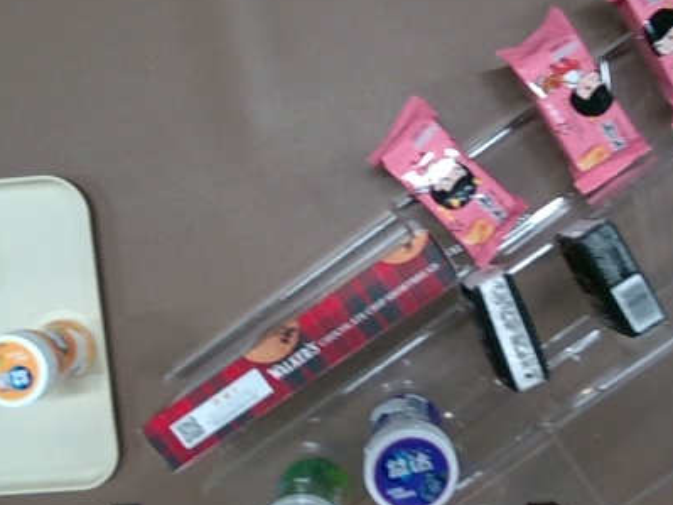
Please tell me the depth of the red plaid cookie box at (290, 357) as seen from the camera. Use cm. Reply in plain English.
43.1cm, roughly.
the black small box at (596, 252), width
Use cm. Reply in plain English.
That'd be about 3.6cm.
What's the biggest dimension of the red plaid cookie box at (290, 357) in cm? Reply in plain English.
It comes to about 23.4cm.
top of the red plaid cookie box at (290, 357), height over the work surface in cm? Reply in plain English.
It reaches 11.4cm.
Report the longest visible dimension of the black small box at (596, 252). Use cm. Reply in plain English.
Around 7.8cm long.
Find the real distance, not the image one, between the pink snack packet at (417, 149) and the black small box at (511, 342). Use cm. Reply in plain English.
Approximately 15.5cm.
